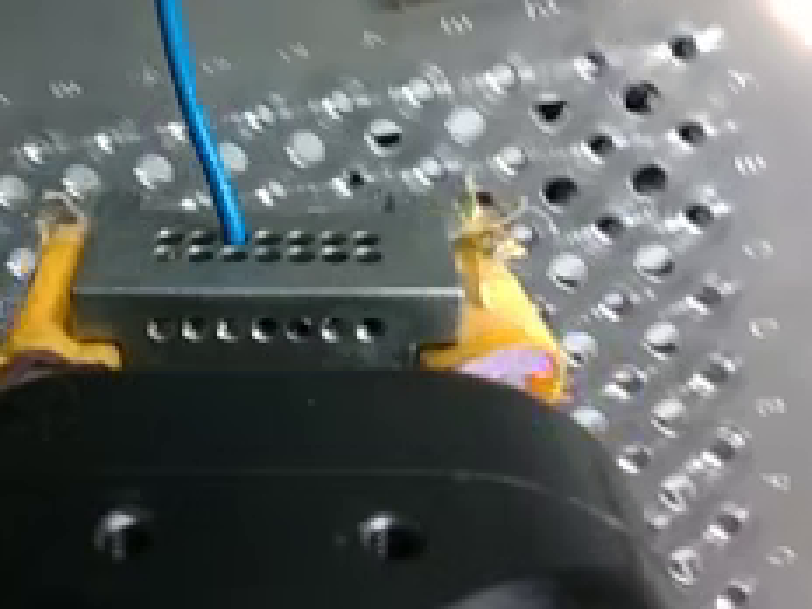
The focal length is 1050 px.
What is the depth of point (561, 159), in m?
0.25
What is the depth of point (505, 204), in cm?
25.8
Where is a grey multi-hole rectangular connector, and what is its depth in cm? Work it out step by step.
Pixel: (334, 295)
Edge pixels: (75, 287), (460, 287)
Apparent size = 460 - 75 = 385 px
Physical size ≈ 4.3 cm
Depth = focal length · physical size / apparent size = 1050 · 4.3 / 385 = 11.7 cm
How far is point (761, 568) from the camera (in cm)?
26.5
